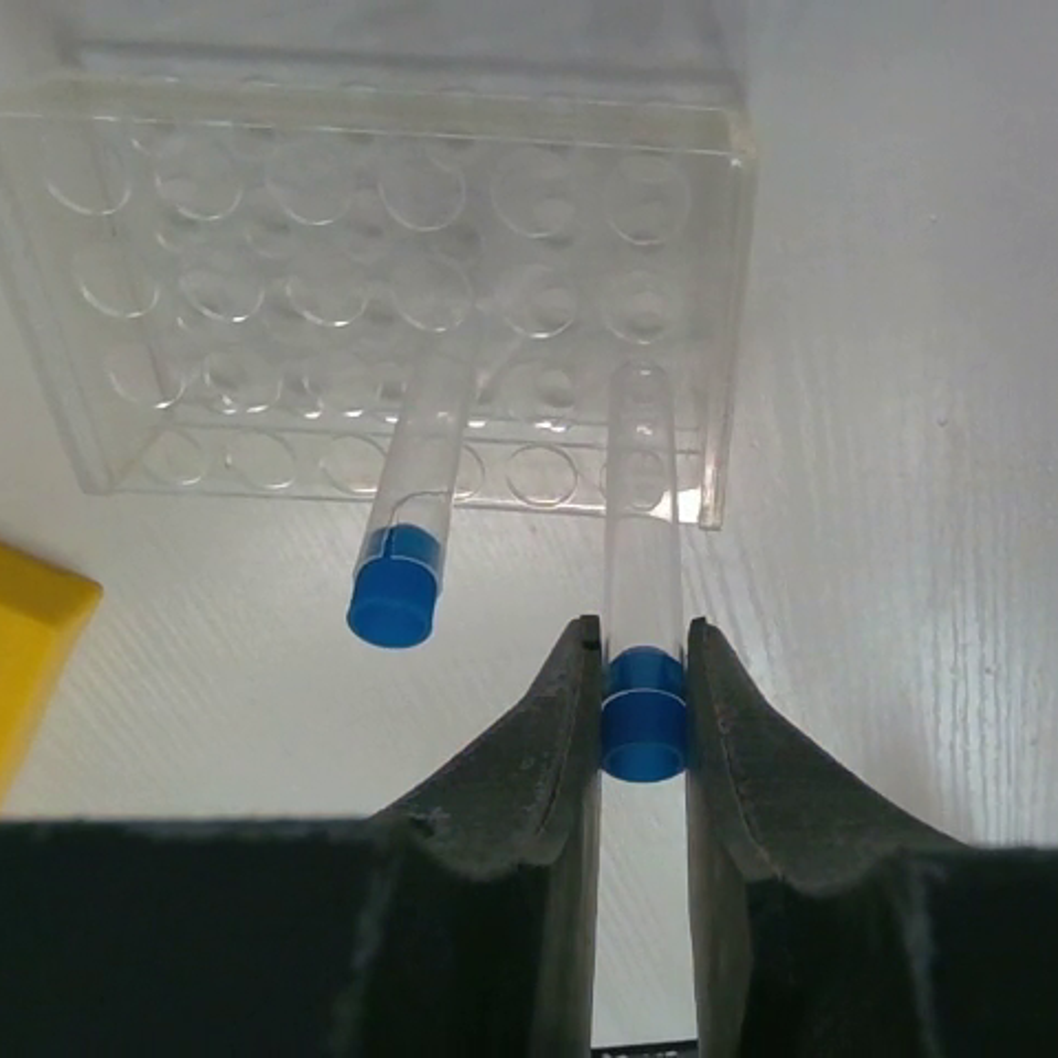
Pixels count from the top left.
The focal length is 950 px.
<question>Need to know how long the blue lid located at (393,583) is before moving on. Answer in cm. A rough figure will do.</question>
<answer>2 cm</answer>
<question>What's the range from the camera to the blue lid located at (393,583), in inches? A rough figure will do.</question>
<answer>6 in</answer>
